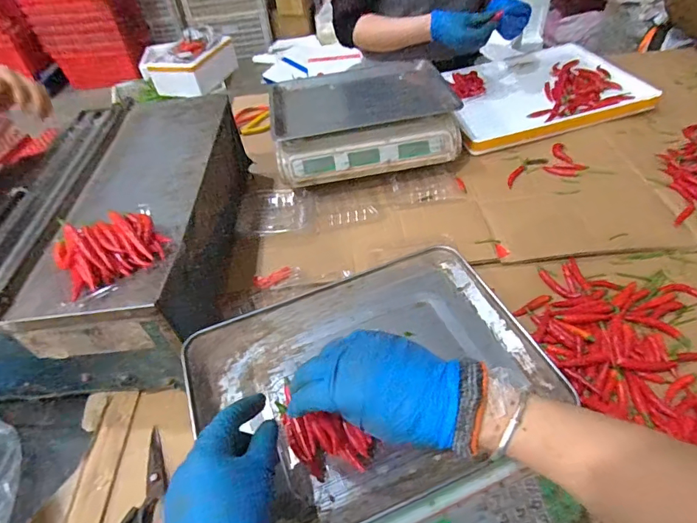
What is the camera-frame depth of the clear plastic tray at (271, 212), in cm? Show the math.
Edges: (238, 214), (314, 210)
Actual size across the view ≈ 13.4 cm
Size in pixels = √((314 - 238)² + (214 - 210)²) = 76 px
Focal length ≈ 450 px
Distance = focal length × actual size / size in pixels = 450 × 13.4 / 76 = 79.3 cm
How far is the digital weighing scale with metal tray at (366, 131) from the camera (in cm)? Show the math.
Edges: (270, 134), (461, 101)
Actual size across the view ≈ 37.8 cm
Size in pixels = √((461 - 270)² + (134 - 101)²) = 194 px
Distance = focal length × actual size / size in pixels = 450 × 37.8 / 194 = 87.7 cm
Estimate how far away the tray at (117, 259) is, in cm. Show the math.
Edges: (57, 266), (153, 222)
Actual size across the view ≈ 11.8 cm
Size in pixels = √((153 - 57)² + (266 - 222)²) = 106 px
Distance = focal length × actual size / size in pixels = 450 × 11.8 / 106 = 50.1 cm
